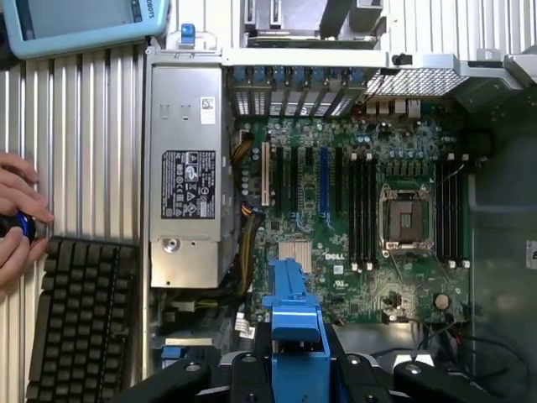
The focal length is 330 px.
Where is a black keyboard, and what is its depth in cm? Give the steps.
Pixel: (86, 300)
Edges: (37, 318), (132, 331)
Span in pixels = √((132 - 37)² + (331 - 318)²) = 96 px
Physical span ≈ 12.5 cm
Distance = focal length × physical span / span in pixels = 330 × 12.5 / 96 = 43.0 cm
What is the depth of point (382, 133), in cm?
46.5
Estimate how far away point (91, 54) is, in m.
0.481
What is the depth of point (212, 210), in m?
0.311
